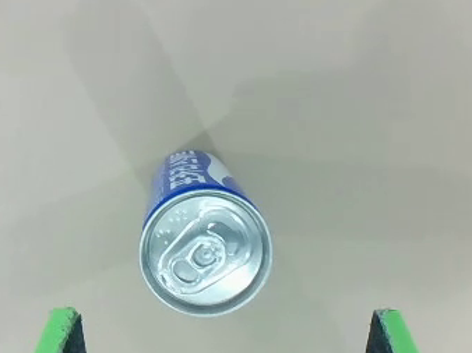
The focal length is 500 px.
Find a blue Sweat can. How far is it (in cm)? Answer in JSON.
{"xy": [205, 249], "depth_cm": 20.3}
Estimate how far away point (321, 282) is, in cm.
35.7
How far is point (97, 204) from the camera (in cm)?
32.4
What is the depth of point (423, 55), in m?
0.33
